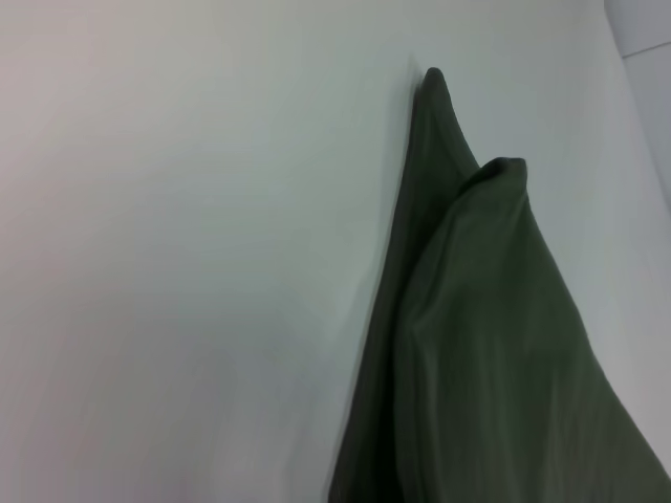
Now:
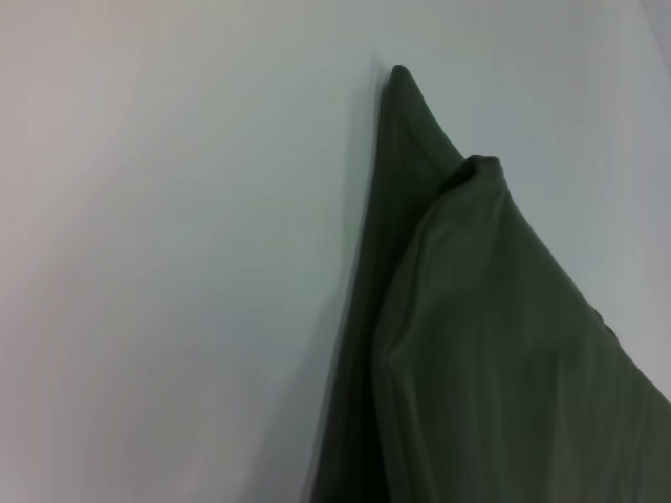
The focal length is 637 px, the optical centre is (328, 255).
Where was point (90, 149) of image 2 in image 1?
[184, 83]
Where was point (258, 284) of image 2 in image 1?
[308, 240]
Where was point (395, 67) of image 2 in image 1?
[430, 69]
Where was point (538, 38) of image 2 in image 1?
[542, 75]
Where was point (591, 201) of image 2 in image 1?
[578, 234]
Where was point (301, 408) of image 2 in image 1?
[337, 362]
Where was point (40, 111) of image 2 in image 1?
[146, 38]
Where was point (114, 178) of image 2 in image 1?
[201, 114]
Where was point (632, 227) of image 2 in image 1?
[610, 266]
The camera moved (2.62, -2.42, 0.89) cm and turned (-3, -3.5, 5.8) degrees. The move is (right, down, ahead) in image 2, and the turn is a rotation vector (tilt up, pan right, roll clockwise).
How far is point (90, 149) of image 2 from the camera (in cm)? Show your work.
In image 1: (184, 83)
Lens distortion: small
With the camera's turn undone = (184, 83) rotated by (3, 3.5, -5.8) degrees = (204, 63)
Disparity in x = 204 - 90 = 114 px
Pixels from centre = 204 - 328 = -124 px
Depth = (focal length * move right - pixels from centre * move ahead) / disparity = (637 * 2.62 - (-124) * 0.89) / 114 = (1668.94 - (-110.36)) / 114 = 1779.3 / 114 = 15.6 cm
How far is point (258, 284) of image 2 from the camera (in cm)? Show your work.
In image 1: (308, 240)
Lens distortion: small
With the camera's turn undone = (308, 240) rotated by (3, 3.5, -5.8) degrees = (344, 207)
Disparity in x = 344 - 258 = 86 px
Pixels from centre = 344 - 328 = 16 px
Depth = (focal length * move right - pixels from centre * move ahead) / disparity = (637 * 2.62 - 16 * 0.89) / 86 = (1668.94 - 14.24) / 86 = 1654.7 / 86 = 19.2 cm
